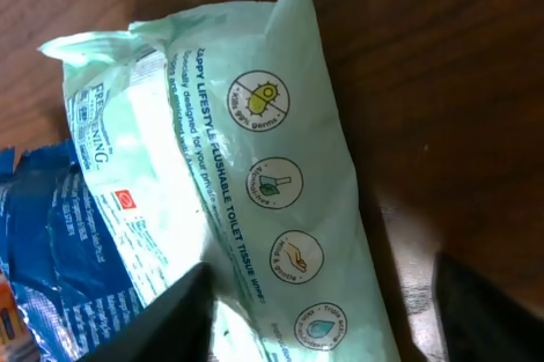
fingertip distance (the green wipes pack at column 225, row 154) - 42 millimeters
